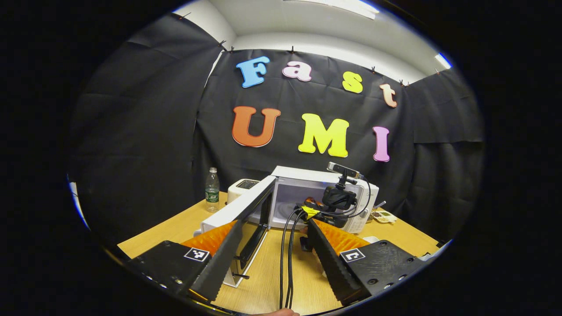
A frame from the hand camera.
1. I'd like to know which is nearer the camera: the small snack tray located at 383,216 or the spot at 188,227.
the spot at 188,227
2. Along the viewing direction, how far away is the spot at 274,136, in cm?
Roughly 87.0 centimetres from the viewpoint.
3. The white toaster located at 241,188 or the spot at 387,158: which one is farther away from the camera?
The spot at 387,158 is more distant.
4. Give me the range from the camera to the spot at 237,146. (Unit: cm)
Around 84.5 centimetres.
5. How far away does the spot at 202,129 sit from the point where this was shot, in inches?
Roughly 30.5 inches from the viewpoint.
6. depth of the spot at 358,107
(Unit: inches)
The depth is 34.0 inches.
